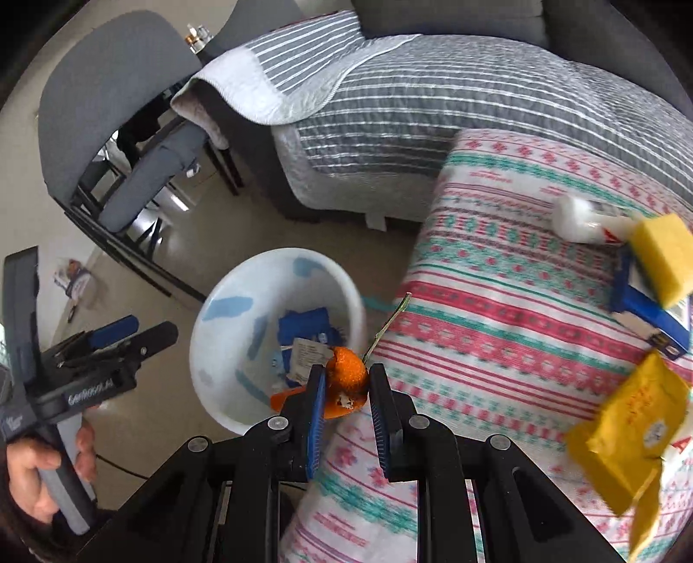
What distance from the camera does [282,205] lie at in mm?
716

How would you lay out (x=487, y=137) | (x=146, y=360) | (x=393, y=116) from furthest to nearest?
(x=146, y=360) > (x=393, y=116) > (x=487, y=137)

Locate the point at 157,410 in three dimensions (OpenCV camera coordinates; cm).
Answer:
(-59.8, 33.3, 63.5)

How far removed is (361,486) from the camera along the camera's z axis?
5.41 inches

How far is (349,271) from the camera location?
62.6 cm

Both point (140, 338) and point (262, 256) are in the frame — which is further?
point (262, 256)

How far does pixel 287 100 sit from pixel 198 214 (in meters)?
0.947

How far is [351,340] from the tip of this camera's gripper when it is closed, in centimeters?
7.9

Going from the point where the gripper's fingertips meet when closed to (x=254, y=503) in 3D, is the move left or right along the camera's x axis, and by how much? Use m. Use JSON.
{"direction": "left", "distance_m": 0.022}

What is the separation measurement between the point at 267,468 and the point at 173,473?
0.028m

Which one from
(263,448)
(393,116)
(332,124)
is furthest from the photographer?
(332,124)

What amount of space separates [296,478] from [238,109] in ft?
1.672

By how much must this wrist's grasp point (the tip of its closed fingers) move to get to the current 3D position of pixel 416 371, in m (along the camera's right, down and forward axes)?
(0.042, 0.006, 0.033)

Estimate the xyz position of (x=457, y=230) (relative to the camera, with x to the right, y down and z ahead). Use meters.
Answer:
(0.087, -0.059, 0.197)

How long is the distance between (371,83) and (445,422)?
0.423 m

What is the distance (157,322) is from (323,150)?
0.854 metres

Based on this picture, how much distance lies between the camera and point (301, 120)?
1.216ft

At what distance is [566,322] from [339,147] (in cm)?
40.8

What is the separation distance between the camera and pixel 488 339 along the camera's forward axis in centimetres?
15.4

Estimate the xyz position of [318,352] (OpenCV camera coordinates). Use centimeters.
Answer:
(-3.1, 5.1, 27.8)

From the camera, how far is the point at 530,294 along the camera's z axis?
15.5 centimetres

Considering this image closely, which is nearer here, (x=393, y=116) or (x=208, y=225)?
(x=393, y=116)

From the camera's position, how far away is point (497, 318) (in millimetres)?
158

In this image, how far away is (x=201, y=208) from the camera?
1.108 m

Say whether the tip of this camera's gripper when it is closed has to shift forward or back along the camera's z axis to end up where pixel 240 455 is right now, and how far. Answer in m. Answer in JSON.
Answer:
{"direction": "back", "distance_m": 0.069}

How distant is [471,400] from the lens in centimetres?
14.2

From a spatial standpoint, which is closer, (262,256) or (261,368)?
(262,256)
